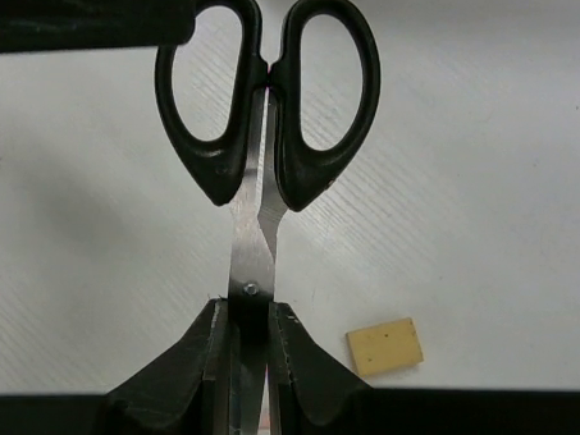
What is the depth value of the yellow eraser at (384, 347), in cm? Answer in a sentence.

The distance between the lens and the yellow eraser at (384, 347) is 24.1 cm.

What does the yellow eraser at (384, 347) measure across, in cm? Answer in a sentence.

In reality, the yellow eraser at (384, 347) is 2.2 cm wide.

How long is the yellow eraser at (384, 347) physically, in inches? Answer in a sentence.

The estimate for the length of the yellow eraser at (384, 347) is 1.3 in.

